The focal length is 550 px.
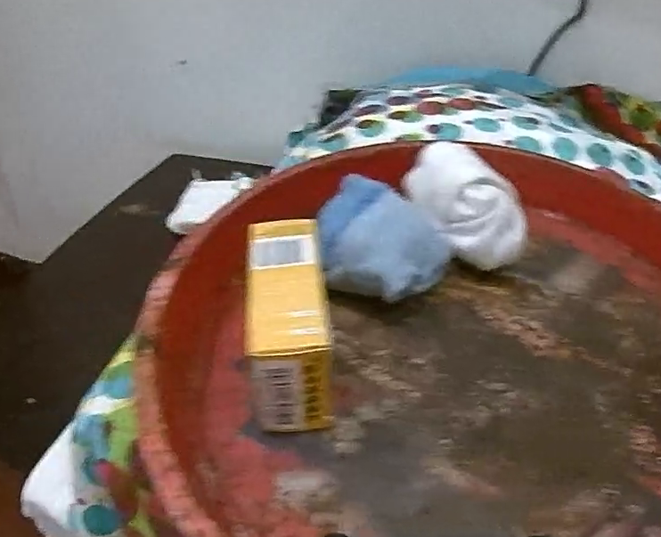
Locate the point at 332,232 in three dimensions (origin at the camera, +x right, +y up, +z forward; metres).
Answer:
(0.001, 0.018, 0.283)

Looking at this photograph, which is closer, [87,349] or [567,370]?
[567,370]

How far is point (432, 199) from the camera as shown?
31.2 centimetres

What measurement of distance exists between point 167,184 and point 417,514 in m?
0.623

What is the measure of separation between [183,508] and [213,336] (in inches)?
4.77

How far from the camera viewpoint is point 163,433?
18.7 centimetres

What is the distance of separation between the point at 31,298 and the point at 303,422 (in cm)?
47.5

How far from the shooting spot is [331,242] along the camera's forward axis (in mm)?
281

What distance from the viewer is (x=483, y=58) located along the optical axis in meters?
0.524

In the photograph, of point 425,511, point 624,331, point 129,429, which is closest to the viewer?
point 425,511

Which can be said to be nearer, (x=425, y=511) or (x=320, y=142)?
(x=425, y=511)

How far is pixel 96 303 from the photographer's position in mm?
543

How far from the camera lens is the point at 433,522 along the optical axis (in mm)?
191

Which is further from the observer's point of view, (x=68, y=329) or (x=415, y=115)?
(x=68, y=329)

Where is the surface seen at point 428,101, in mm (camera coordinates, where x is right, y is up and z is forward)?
(79, 150, 462)

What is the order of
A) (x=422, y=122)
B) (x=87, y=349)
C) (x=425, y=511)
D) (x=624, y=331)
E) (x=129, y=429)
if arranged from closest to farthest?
1. (x=425, y=511)
2. (x=129, y=429)
3. (x=624, y=331)
4. (x=422, y=122)
5. (x=87, y=349)

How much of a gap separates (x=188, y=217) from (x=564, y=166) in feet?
1.381

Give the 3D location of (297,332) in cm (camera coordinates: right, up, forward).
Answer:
(-1.3, -2.4, 20.5)

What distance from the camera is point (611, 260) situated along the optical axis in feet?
1.048

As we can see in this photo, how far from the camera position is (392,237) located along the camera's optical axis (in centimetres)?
27.5

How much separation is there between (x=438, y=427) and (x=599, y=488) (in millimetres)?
76

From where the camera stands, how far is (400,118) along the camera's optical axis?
439mm

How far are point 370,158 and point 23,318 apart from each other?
0.424m
